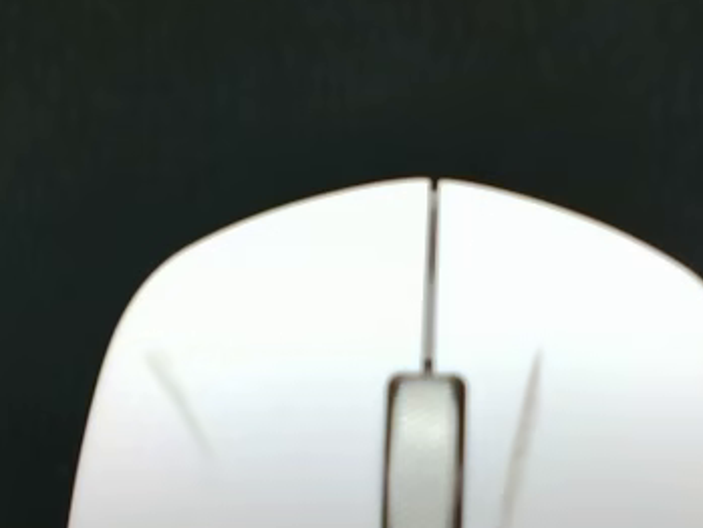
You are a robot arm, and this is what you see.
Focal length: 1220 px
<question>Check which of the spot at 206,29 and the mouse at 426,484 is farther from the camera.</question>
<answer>the spot at 206,29</answer>
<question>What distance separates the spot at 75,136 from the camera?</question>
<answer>11.9 cm</answer>
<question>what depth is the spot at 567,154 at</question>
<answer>12.1 cm</answer>
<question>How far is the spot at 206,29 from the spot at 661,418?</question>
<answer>5.8 cm</answer>
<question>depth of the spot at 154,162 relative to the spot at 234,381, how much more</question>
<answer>2.8 cm</answer>
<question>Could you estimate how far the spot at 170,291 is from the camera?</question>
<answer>9.5 cm</answer>
